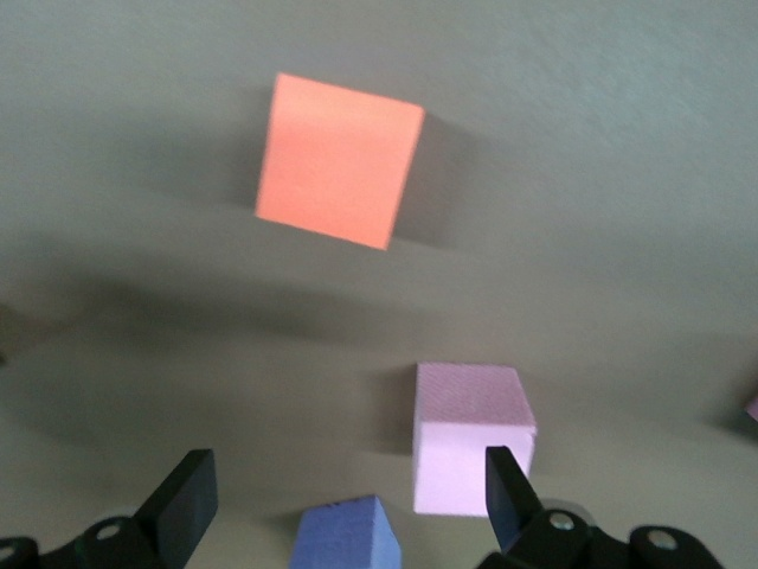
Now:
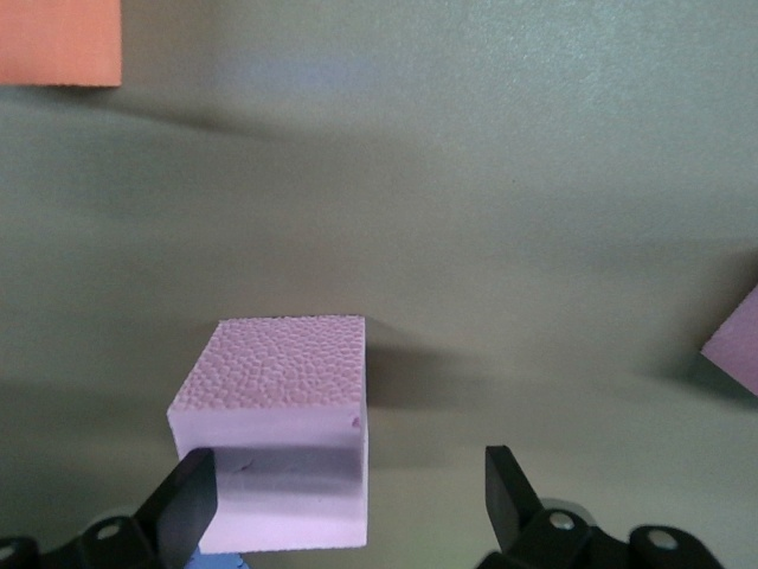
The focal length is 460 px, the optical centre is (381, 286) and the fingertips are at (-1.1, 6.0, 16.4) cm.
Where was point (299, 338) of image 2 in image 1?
[479, 380]
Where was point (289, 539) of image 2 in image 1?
[472, 507]
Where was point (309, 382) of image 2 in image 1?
[497, 410]
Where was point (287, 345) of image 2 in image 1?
[473, 384]
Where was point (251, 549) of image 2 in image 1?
[447, 511]
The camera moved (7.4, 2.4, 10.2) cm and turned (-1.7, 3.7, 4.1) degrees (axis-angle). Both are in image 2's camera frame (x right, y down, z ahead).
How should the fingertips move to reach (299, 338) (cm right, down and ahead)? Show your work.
In image 1: (479, 380)
Lens distortion: small
Without the rotation = (479, 380) rotated by (1.7, -3.7, -4.1) degrees = (454, 359)
Parallax in x = 454 − 299 = 155 px
Pixels from centre = 454 − 381 = 73 px
Depth = (focal length × move right − pixels from centre × move ahead) / parallax = (460 × 7.4 − 73 × 10.2) / 155 = (3404 − 744.6) / 155 = 2659.4 / 155 = 17.2 cm
Right of the camera = (x − centre x) × depth / focal length = (299 − 381) × 17.2 / 460 = -3.1 cm
Down from the camera = (y − centre y) × depth / focal length = (338 − 286) × 17.2 / 460 = 1.9 cm
Offset = (right, down, depth) − fingertips = (-3.1, 1.9, 17.2) − (-1.1, 6.0, 16.4) = (-2.0, -4.1, 0.8) cm
Would the fingertips close on that exact spot? no
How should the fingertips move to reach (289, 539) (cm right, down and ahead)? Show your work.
In image 1: (472, 507)
Lens distortion: small
Without the rotation = (472, 507) rotated by (1.7, -3.7, -4.1) degrees = (455, 482)
Parallax in x = 455 − 289 = 166 px
Pixels from centre = 455 − 381 = 74 px
Depth = (focal length × move right − pixels from centre × move ahead) / parallax = (460 × 7.4 − 74 × 10.2) / 166 = (3404 − 754.8) / 166 = 2649.2 / 166 = 16.0 cm
Right of the camera ≈ -3.2 cm
Down from the camera ≈ 9.0 cm
Offset = (right, down, depth) − fingertips = (-3.2, 9.0, 16.0) − (-1.1, 6.0, 16.4) = (-2.1, 3.0, -0.4) cm
Would the fingertips close on that exact spot? no
